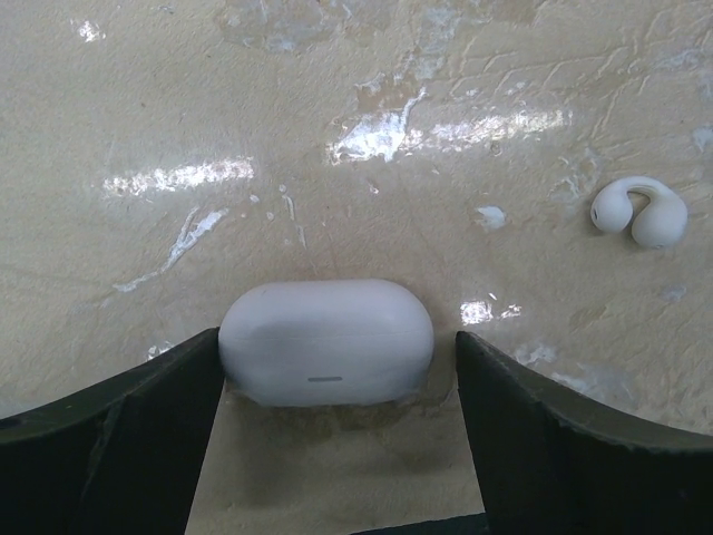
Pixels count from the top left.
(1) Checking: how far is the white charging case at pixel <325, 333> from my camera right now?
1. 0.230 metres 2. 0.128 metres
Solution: 2
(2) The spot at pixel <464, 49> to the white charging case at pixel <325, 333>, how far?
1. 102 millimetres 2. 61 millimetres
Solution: 1
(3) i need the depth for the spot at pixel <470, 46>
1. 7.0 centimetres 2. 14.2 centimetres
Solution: 2
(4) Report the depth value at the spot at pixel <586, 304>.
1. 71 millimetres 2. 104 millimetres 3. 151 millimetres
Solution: 3
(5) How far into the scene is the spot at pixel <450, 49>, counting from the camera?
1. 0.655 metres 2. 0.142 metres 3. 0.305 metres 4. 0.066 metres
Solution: 2
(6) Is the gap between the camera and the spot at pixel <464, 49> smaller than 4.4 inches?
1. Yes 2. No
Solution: 2
